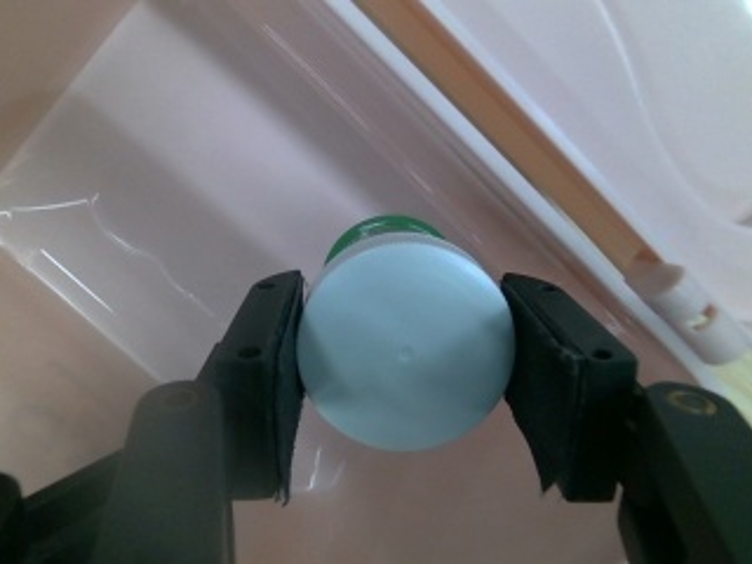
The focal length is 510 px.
1. the small bottle broader than 9.4 centimetres
(yes/no)
no
